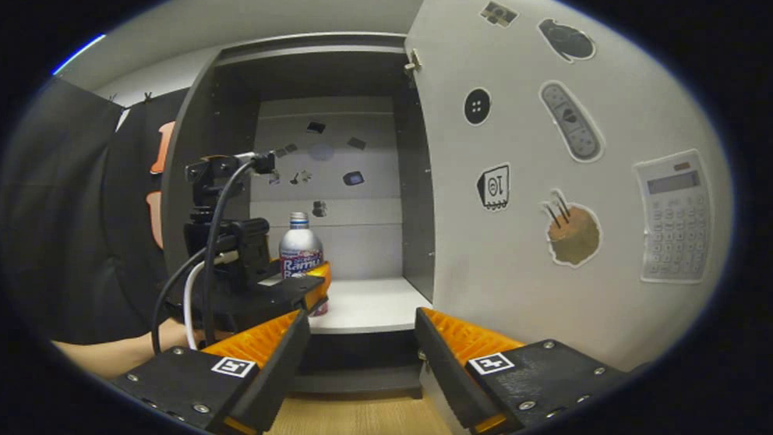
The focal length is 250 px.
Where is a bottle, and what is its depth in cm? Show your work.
Pixel: (299, 242)
Endpoints: (280, 246), (320, 241)
Span in the image = √((320 − 280)² + (246 − 241)²) = 40 px
True span ≈ 6.0 cm
Distance from the camera = focal length × true span ÷ span in the image = 250 × 6.0 ÷ 40 = 37.5 cm
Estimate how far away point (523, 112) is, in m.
0.122
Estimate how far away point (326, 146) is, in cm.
61.2
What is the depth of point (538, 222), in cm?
12.3
